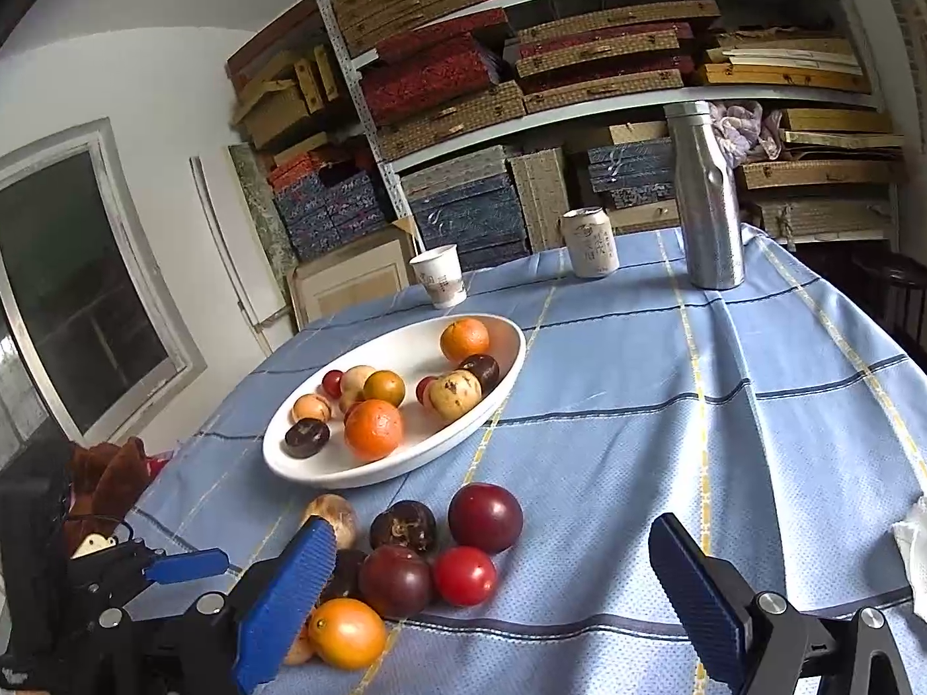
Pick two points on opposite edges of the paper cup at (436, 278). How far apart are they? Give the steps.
Real size ≈ 6.0 cm
Edges: (420, 282), (461, 273)
Size in the image = √((461 − 420)² + (282 − 273)²) = 42 px
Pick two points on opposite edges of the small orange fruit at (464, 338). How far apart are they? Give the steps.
Real size ≈ 4.6 cm
Edges: (441, 347), (487, 330)
Size in the image = √((487 − 441)² + (347 − 330)²) = 49 px
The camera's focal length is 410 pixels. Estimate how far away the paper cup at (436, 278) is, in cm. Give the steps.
Distance = focal length × real size / size in the image = 410 × 6.0 / 42 = 58.6 cm
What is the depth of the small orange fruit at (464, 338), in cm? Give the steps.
Distance = focal length × real size / size in the image = 410 × 4.6 / 49 = 38.5 cm
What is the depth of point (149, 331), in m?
1.076
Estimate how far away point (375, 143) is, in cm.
121.7
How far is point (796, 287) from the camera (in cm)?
32.2
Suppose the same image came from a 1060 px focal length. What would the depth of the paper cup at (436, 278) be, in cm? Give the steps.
Distance = focal length × real size / size in the image = 1060 × 6.0 / 42 = 151.4 cm
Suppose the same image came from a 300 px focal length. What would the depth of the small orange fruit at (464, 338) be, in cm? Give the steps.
Distance = focal length × real size / size in the image = 300 × 4.6 / 49 = 28.2 cm
